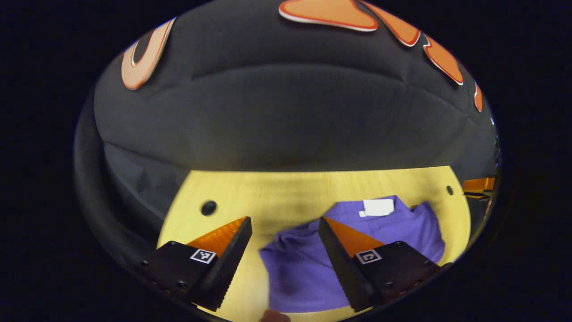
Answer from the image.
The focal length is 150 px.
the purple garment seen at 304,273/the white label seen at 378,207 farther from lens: white label
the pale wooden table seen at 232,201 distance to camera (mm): 350
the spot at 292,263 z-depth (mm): 224
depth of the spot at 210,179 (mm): 406
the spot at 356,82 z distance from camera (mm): 160
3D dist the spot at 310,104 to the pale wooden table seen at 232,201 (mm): 317
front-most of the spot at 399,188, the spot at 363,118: spot at 363,118
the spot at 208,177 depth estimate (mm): 411
